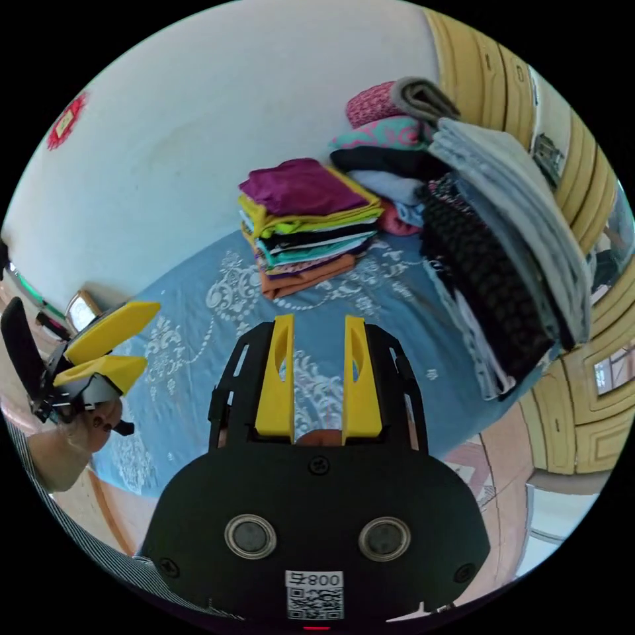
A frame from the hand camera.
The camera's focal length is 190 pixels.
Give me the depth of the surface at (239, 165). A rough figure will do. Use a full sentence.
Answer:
Looking through the camera, the surface at (239, 165) is about 29 in away.
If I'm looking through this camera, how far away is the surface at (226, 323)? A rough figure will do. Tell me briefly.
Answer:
The surface at (226, 323) sits 29 in from the camera.
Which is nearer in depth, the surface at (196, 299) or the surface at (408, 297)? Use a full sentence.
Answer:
In the depth comparison of the surface at (196, 299) and the surface at (408, 297), the closer one is the surface at (408, 297).
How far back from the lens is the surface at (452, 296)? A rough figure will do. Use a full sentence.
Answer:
Relative to the camera, the surface at (452, 296) sits at a depth of 22 in.
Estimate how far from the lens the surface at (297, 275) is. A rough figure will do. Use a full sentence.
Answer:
From the lens, the surface at (297, 275) is about 28 in away.
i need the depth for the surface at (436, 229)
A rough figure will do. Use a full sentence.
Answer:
The surface at (436, 229) appears at a camera distance of 19 in.
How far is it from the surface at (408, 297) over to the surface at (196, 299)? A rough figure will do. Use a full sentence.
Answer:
Going straight from the surface at (408, 297) to the surface at (196, 299) covers 40 in.
